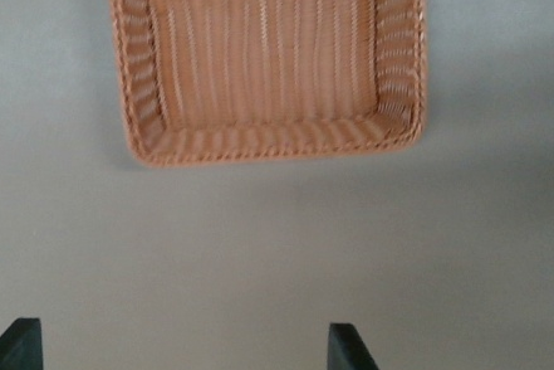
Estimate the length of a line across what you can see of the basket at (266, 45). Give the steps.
Real size ≈ 34.1 cm
Edges: (117, 55), (423, 36)
Size in pixels = √((423 − 117)² + (55 − 36)²) = 307 px
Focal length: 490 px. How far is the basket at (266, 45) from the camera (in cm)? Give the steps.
Distance = focal length × real size / size in pixels = 490 × 34.1 / 307 = 54.4 cm
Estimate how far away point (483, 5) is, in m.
0.596
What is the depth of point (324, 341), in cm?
67.7
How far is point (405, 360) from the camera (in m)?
0.683
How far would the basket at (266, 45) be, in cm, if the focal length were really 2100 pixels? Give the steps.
Distance = focal length × real size / size in pixels = 2100 × 34.1 / 307 = 233.3 cm
